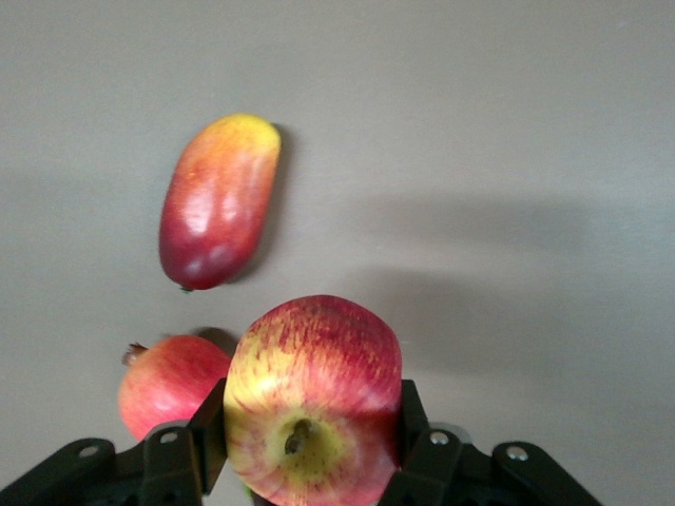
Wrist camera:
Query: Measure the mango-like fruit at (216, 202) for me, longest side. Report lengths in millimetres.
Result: Around 116 millimetres, longest side.
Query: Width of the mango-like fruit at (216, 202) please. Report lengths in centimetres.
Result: I'd estimate 6.2 centimetres.
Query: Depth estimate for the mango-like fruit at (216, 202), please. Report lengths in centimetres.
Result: Somewhere near 24.8 centimetres.
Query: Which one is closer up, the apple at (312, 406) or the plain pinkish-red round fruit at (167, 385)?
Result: The apple is closest.
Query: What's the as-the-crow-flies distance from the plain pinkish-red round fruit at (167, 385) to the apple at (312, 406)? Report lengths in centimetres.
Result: Around 16.8 centimetres, point to point.
